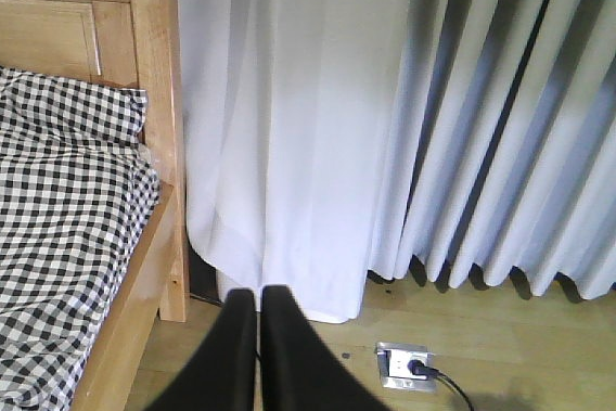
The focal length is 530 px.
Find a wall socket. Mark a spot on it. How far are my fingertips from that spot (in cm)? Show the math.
Where the fingertips would meet: pixel (258, 323), depth ≈ 12.0 cm
Wall socket: pixel (395, 356), depth ≈ 121.6 cm
Forward = object depth - fingertip depth = 121.6 - 12.0 = 109.6 cm
Right of the fingertips ≈ 31.1 cm
Down from the fingertips ≈ 34.7 cm
Distance = √(forward² + right² + down²) = √(109.6² + 31.1² + 34.7²) = 119.1 cm
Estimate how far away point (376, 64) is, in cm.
98.8
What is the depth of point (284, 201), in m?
1.101
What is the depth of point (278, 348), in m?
0.090
